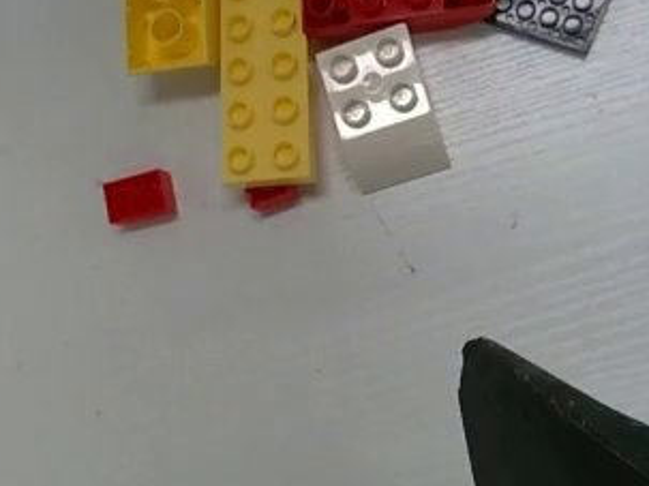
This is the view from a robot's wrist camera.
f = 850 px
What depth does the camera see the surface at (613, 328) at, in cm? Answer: 27.9cm
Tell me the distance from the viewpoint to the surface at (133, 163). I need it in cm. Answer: 31.8cm
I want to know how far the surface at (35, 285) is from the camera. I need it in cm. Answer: 32.5cm
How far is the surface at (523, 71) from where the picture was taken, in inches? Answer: 11.4in
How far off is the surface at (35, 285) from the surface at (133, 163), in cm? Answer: 6.3cm
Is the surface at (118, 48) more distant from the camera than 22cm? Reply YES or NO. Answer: YES
